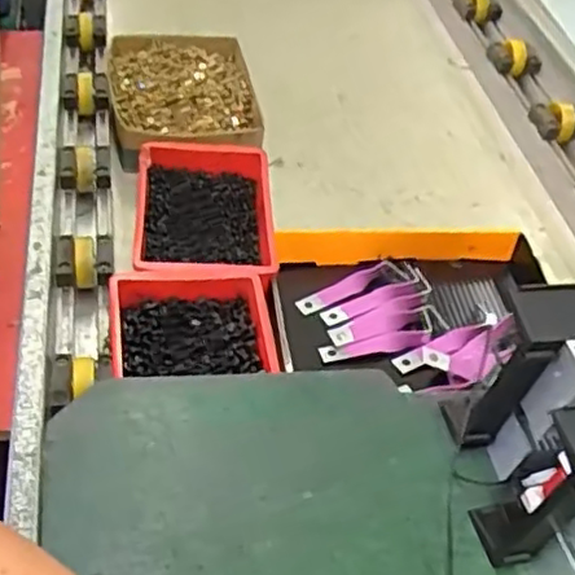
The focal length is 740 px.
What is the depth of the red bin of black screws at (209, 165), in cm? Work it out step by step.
Edges: (135, 217), (273, 217)
Actual size ≈ 14.0 cm
Apparent size = 273 - 135 = 138 px
Distance from the camera = focal length · actual size / apparent size = 740 · 14.0 / 138 = 75.1 cm
